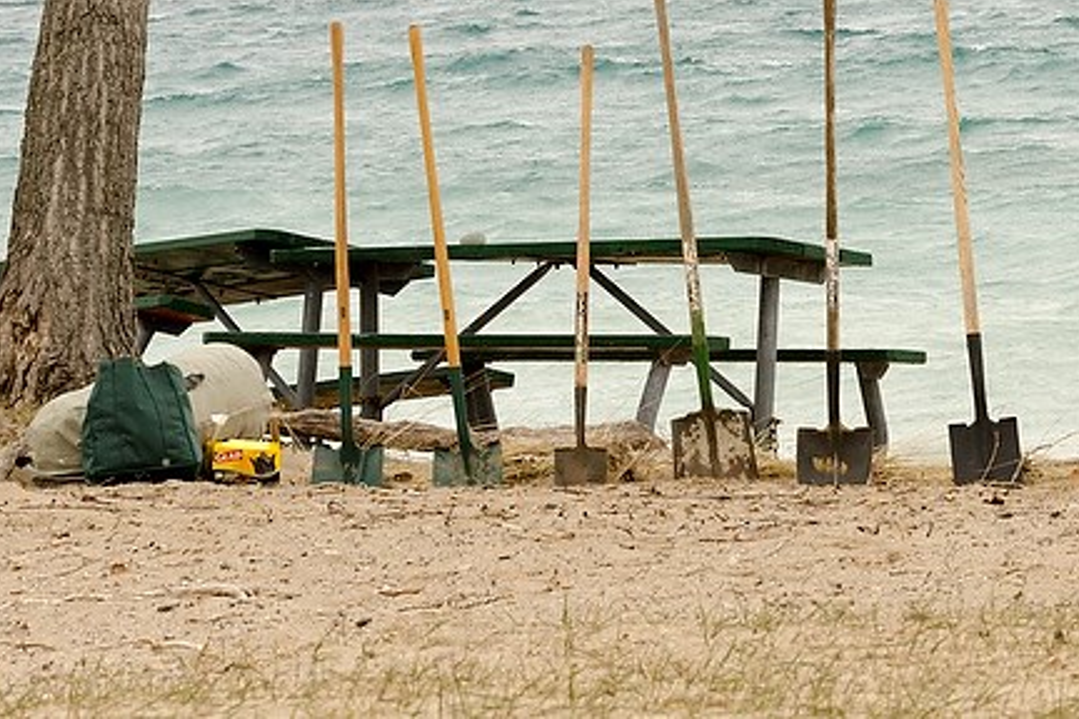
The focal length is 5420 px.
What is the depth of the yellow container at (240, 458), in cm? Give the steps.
Edge pixels: (207, 461), (282, 462)
Physical size ≈ 23.9 cm
Size in the image = √((282 − 207)² + (462 − 461)²) = 75 px
Distance from the camera = focal length × physical size / size in the image = 5420 × 23.9 / 75 = 1727.2 cm
